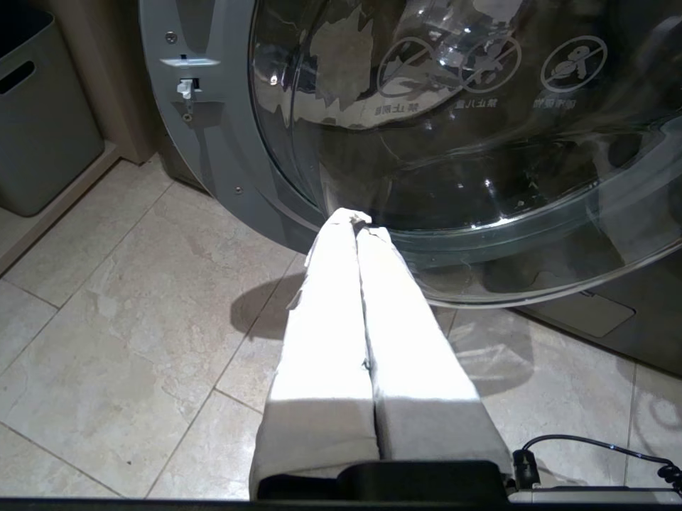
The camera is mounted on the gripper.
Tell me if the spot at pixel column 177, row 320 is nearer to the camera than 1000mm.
yes
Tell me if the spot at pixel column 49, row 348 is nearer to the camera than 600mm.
no
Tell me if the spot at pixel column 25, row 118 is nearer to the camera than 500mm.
no
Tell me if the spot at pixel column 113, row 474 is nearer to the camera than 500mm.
no
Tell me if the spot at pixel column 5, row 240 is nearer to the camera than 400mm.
no
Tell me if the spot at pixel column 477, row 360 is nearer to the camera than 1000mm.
yes
